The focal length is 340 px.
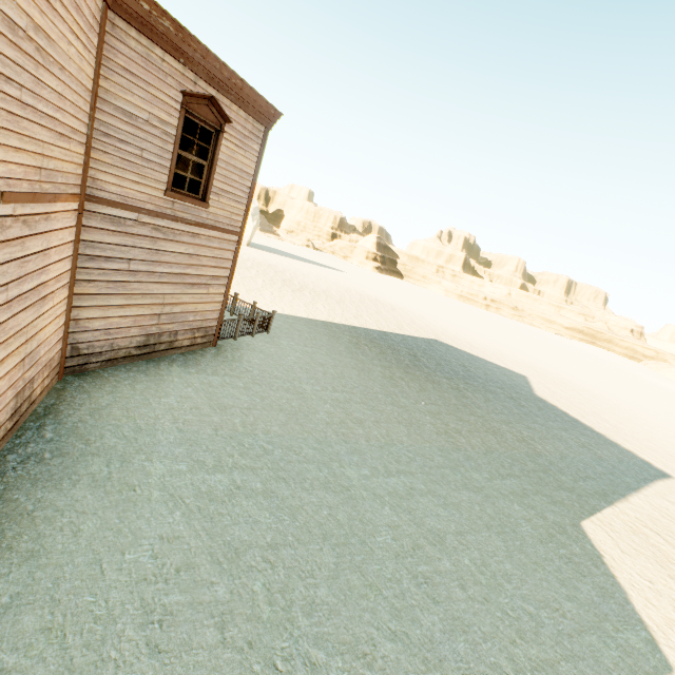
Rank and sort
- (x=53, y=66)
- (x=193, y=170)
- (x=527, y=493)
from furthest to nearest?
1. (x=193, y=170)
2. (x=527, y=493)
3. (x=53, y=66)

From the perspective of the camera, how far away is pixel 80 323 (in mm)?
6930

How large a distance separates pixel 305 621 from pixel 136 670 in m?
1.80

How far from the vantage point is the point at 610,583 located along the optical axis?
655 centimetres

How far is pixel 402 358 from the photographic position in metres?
17.3

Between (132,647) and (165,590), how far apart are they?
1.93ft

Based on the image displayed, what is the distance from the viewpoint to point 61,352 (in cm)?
670

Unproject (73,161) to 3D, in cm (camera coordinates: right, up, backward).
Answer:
(-419, 279, -536)

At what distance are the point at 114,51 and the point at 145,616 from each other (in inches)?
324

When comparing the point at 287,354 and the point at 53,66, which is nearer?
the point at 53,66

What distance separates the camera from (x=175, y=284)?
865cm

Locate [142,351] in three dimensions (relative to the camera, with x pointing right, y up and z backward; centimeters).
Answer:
(-495, -36, -859)

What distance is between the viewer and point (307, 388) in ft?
33.8

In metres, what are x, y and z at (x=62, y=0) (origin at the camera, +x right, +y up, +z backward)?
(-3.31, 4.06, -4.07)

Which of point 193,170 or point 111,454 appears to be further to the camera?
point 193,170

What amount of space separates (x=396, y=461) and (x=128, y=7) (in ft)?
32.8

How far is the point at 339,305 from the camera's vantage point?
2573 centimetres

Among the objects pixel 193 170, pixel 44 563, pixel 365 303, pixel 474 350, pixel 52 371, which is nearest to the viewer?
pixel 44 563

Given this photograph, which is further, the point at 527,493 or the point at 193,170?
the point at 193,170

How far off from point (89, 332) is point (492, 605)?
8.97m

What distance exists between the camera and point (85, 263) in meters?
6.56

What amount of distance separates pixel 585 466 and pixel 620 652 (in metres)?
7.76

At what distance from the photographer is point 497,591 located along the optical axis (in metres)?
5.51
